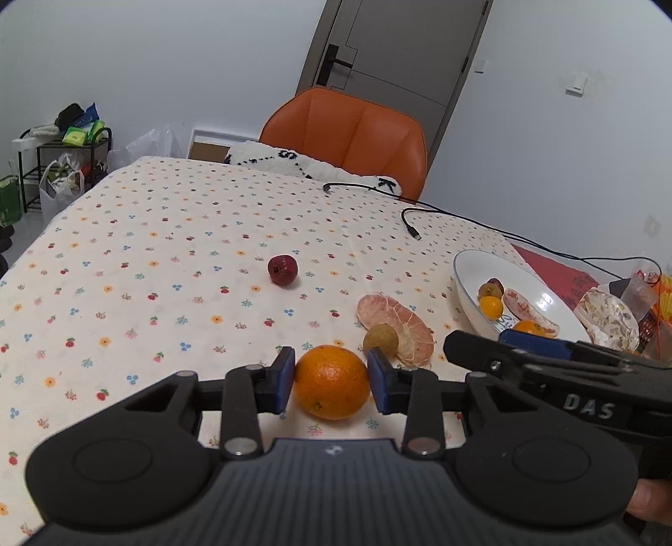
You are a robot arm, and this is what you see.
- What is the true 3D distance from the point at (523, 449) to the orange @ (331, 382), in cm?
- 10.2 centimeters
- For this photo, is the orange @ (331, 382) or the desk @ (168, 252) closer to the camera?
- The orange
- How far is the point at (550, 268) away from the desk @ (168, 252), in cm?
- 70.2 centimeters
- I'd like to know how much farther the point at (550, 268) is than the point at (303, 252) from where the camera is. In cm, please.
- 26.7 centimeters
